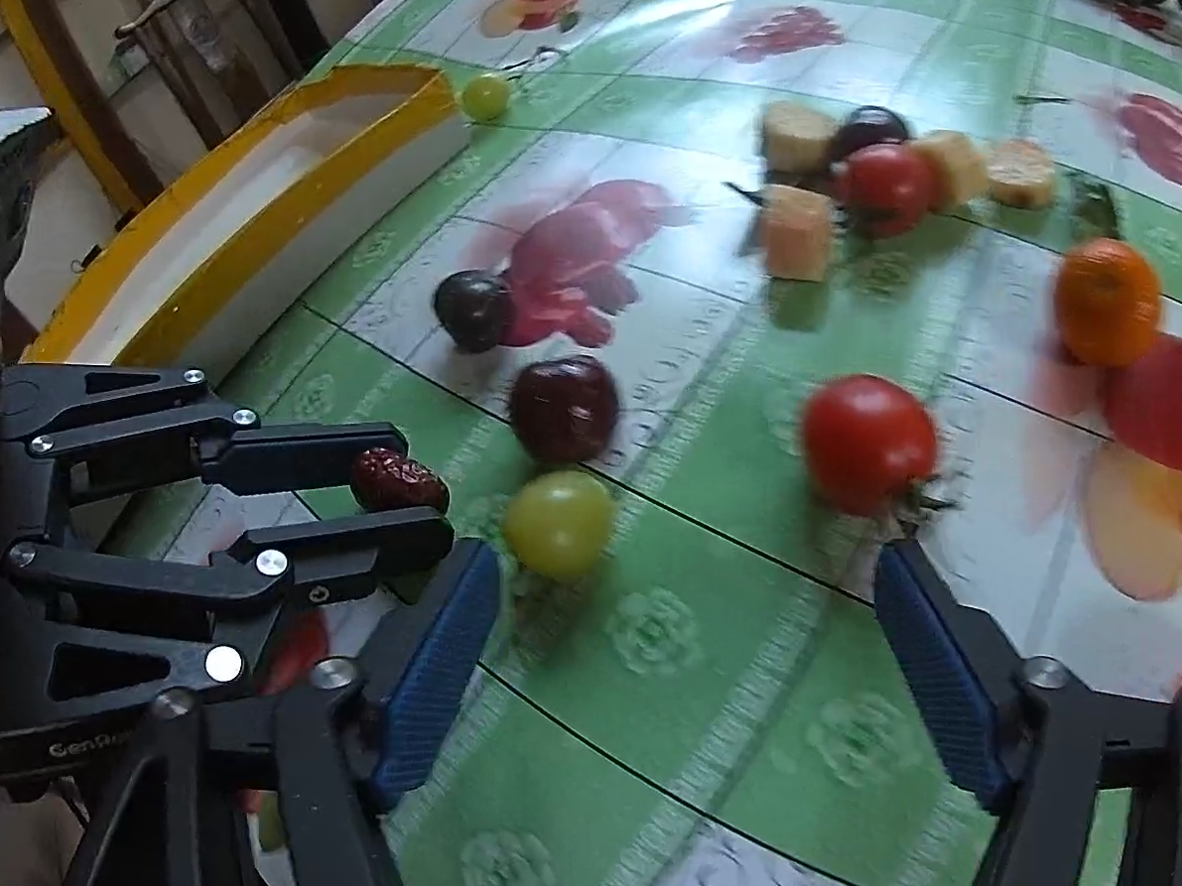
Is this statement true or false: the red tomato near (871, 445) is not to the right of the date?

false

Reading across the image the way English is read, which one comes later, the date or the red tomato near (871, 445)?

the red tomato

